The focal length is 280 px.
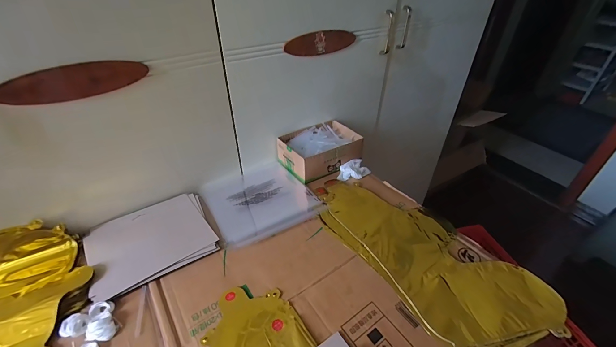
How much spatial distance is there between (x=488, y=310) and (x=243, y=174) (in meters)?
0.564

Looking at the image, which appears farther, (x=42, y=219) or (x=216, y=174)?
(x=216, y=174)

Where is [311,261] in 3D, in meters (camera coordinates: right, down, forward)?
(0.006, 0.153, 0.494)

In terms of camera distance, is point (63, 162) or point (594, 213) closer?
point (63, 162)

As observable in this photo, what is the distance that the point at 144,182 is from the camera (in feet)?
2.069

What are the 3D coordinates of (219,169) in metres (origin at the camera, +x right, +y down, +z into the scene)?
(-0.224, -0.011, 0.720)

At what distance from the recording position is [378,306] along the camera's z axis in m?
0.437

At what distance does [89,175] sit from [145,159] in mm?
109

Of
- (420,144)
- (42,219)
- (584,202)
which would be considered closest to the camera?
(42,219)

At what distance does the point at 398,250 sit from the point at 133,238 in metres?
0.484

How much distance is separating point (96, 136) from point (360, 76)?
678mm

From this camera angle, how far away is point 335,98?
887mm

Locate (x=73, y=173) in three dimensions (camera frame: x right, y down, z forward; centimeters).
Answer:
(-44.0, 0.0, 53.3)

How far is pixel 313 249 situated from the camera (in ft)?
1.691

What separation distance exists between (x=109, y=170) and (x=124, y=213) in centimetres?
9.5

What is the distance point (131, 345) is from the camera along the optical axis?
0.389 m

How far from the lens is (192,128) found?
0.689 m

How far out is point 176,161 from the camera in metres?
0.675

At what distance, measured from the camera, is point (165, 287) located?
0.456m

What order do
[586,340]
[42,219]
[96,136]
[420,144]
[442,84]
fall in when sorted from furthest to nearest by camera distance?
1. [420,144]
2. [442,84]
3. [586,340]
4. [96,136]
5. [42,219]

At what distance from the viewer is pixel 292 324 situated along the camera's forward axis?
40.4cm

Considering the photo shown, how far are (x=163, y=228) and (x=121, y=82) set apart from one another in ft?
0.881

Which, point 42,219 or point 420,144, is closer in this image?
point 42,219
